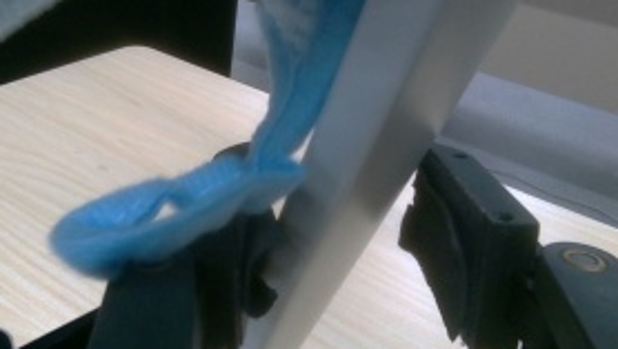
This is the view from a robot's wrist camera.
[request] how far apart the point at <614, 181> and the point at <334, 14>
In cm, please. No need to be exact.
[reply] 192 centimeters
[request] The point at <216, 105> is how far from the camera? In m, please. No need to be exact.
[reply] 0.49 meters
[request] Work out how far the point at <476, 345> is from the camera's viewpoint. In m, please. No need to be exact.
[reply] 0.08 meters
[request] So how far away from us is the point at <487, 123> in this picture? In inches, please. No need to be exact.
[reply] 75 inches
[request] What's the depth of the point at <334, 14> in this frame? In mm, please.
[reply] 62 millimeters
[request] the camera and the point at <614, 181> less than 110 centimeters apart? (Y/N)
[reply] N
